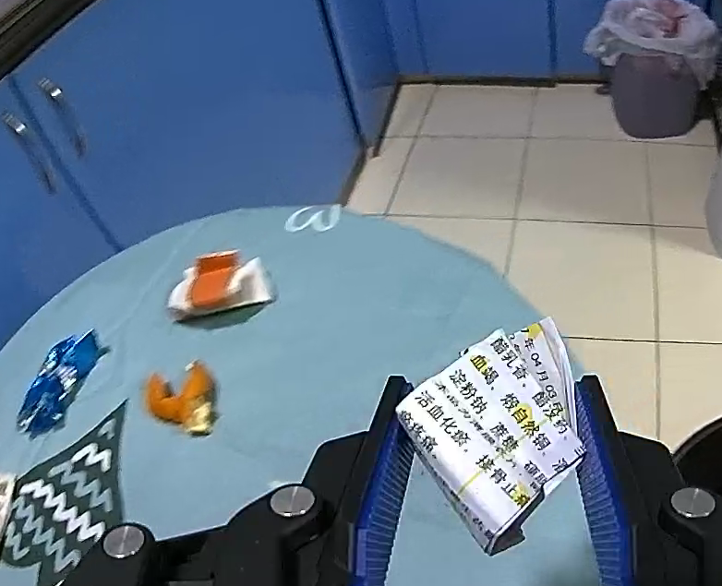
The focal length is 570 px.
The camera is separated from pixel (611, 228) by 110.8 cm.
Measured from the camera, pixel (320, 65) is 116.8 cm away.
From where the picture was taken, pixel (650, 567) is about 6.0 cm away.
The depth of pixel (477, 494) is 9.7 cm.
